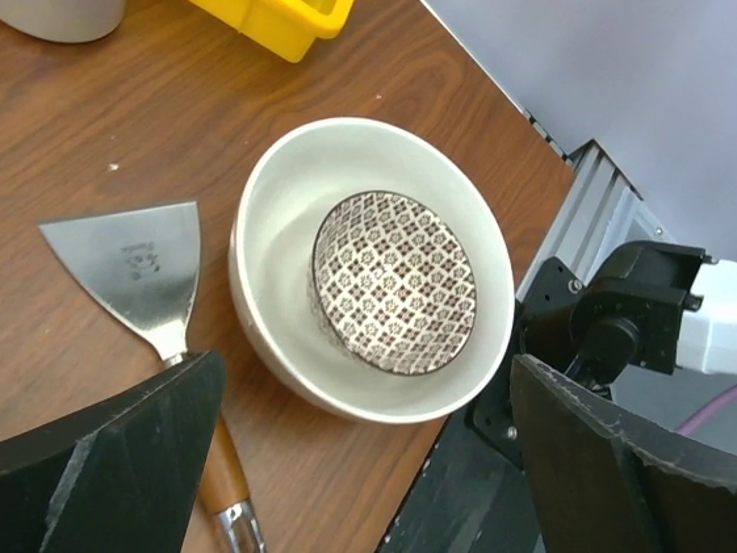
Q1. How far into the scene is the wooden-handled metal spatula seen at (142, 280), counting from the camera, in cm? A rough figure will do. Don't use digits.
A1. thirty-one centimetres

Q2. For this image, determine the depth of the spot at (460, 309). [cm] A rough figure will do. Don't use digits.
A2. thirty-four centimetres

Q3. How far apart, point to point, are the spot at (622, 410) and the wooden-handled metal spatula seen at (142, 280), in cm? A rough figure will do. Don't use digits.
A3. twenty-eight centimetres

